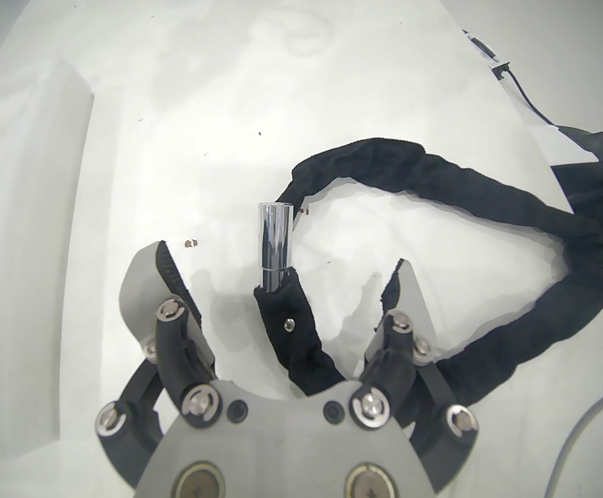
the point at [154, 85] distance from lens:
20.6 cm
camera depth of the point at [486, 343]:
11.8 cm
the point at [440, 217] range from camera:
15.6 cm
